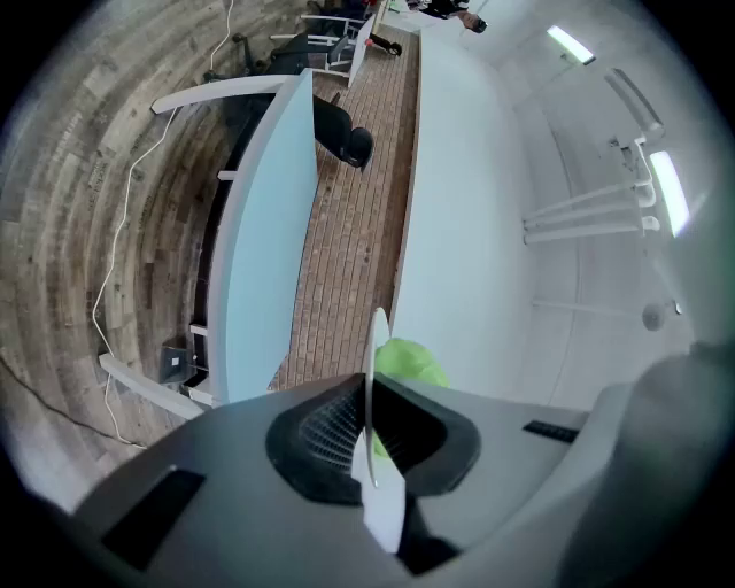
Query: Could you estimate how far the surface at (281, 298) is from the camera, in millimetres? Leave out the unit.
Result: 745
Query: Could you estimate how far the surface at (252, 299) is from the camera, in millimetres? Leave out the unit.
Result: 425
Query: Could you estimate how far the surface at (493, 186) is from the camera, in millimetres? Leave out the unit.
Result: 1238
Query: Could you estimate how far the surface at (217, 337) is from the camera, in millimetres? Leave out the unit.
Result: 283
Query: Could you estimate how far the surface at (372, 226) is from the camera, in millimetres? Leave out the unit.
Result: 1164
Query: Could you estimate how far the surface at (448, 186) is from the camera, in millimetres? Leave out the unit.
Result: 1133
